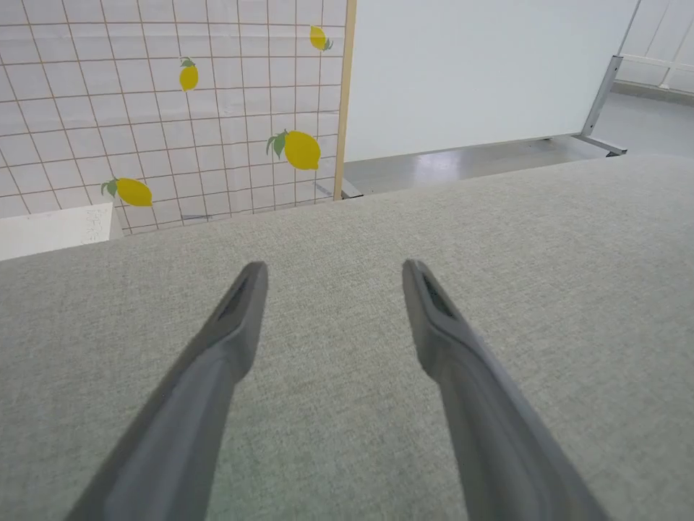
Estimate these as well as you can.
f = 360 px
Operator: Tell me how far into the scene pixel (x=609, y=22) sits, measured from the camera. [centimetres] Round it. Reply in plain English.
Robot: Maybe 117 centimeters.
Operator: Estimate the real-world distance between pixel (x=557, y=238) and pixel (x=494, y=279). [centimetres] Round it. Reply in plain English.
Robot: Around 8 centimeters.
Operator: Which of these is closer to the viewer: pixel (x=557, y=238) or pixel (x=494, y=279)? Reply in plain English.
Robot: Pixel (x=494, y=279), I think.
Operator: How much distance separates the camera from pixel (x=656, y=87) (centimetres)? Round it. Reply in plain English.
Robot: The camera is 246 centimeters from pixel (x=656, y=87).
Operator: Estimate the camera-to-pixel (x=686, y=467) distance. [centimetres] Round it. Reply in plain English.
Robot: Approximately 12 centimeters.
